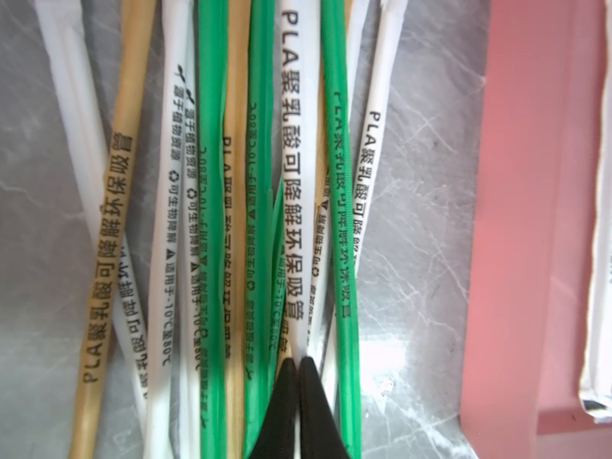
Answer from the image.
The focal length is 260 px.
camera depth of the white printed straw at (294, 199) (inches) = 3.9
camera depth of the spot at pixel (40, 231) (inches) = 4.0
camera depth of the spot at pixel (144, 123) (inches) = 4.1
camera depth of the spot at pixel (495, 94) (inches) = 5.0
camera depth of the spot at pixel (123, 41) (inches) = 3.8
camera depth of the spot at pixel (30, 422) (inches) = 4.3
